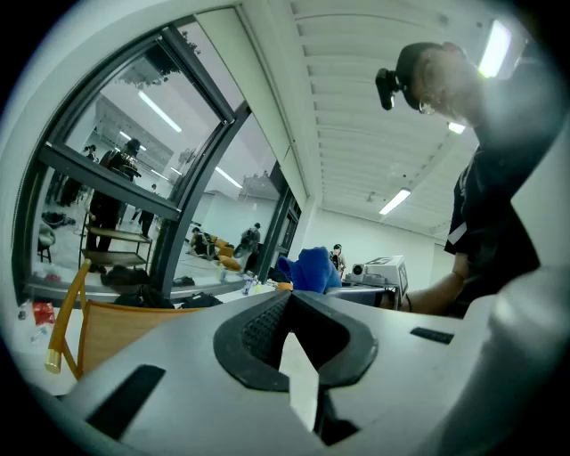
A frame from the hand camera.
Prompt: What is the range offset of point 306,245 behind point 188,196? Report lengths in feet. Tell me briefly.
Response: Around 9.1 ft, I think.

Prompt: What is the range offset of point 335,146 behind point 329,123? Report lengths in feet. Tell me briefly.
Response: Around 1.2 ft, I think.

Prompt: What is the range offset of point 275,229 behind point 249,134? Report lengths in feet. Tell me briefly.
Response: Around 3.5 ft, I think.

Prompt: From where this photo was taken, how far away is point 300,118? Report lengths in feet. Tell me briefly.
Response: Roughly 4.7 ft.

